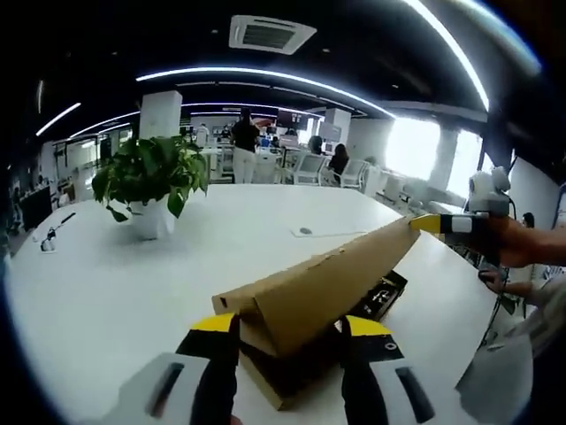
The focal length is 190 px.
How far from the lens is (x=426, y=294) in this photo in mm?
378

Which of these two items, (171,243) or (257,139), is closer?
(171,243)

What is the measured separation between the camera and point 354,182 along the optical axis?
3025 millimetres

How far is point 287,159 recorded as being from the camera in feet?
11.014

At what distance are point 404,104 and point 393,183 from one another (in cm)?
201.3

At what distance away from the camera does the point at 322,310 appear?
0.353ft

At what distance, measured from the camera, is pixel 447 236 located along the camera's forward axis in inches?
7.85

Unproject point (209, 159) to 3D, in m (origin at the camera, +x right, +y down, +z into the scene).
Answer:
(-1.402, -1.195, 2.793)

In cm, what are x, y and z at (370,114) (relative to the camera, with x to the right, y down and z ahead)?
(239.8, -352.1, 452.5)

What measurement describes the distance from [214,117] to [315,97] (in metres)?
3.409

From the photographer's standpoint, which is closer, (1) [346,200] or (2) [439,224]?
(2) [439,224]

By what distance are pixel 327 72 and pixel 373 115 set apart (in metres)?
2.358

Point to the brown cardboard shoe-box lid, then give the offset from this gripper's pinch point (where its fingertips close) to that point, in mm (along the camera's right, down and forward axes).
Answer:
(318,288), offset (21, -12, -6)

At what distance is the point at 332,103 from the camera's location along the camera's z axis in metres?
4.488

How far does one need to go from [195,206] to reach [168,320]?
0.524 m

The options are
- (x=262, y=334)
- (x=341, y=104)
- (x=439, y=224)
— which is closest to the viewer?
(x=262, y=334)

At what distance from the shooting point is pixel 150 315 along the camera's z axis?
0.783 feet

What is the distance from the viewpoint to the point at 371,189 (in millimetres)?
3808
